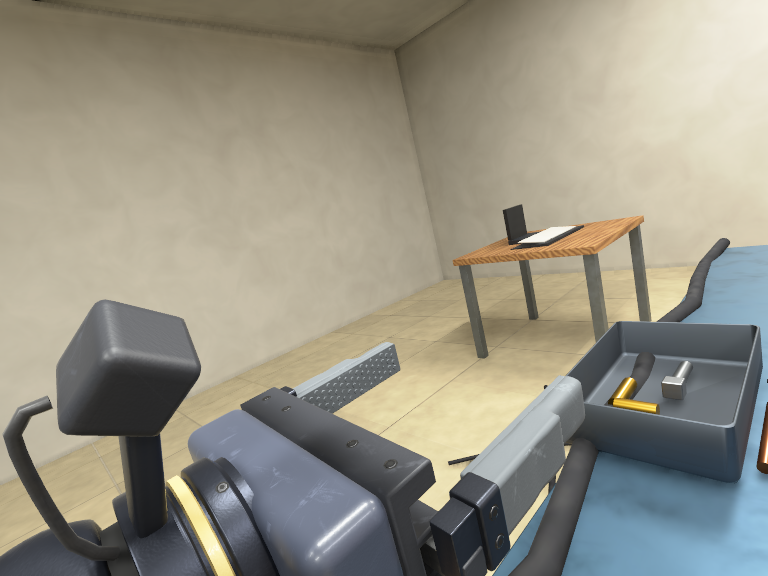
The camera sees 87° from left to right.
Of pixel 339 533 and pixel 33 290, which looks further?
pixel 33 290

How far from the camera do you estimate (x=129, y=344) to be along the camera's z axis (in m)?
0.090

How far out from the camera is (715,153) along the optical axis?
356.3cm

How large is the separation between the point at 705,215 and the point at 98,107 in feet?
17.594

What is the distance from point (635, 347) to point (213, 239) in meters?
3.840

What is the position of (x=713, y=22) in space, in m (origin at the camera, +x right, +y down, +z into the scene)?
(2.720, -2.191, 3.334)

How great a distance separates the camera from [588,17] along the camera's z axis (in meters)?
3.922

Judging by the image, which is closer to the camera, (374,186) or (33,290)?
(33,290)

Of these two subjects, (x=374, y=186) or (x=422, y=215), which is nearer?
(x=374, y=186)

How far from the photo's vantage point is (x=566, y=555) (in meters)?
0.335

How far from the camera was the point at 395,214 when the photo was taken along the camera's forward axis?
18.103 ft

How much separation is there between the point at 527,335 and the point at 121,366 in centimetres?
335.1

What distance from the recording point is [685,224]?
386.4 cm

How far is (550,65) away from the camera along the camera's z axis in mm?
4279

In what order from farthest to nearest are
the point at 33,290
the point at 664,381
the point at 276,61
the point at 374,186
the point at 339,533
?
the point at 374,186, the point at 276,61, the point at 33,290, the point at 664,381, the point at 339,533

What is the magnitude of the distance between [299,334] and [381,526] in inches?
175.63

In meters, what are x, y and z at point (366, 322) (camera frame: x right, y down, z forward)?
(-0.207, 0.409, 4.788)

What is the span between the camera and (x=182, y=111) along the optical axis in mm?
3697

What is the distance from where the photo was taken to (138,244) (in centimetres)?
342.8

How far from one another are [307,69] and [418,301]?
3.038m

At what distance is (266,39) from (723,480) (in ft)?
16.632

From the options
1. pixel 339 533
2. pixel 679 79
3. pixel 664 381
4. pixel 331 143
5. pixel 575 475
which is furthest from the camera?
pixel 331 143

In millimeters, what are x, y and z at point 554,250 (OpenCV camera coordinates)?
(981, -216, 2324)
